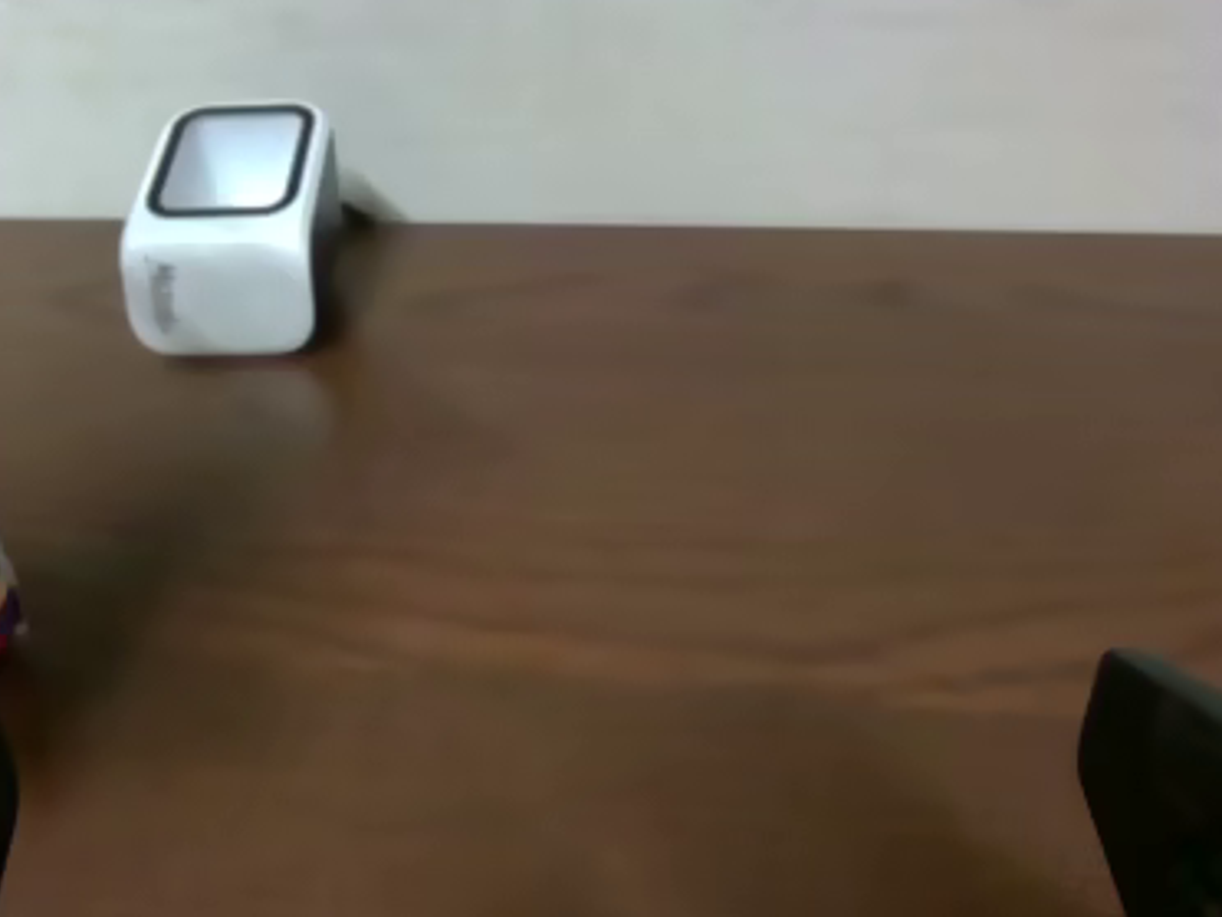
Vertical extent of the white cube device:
8.5 centimetres
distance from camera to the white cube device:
47.0 centimetres
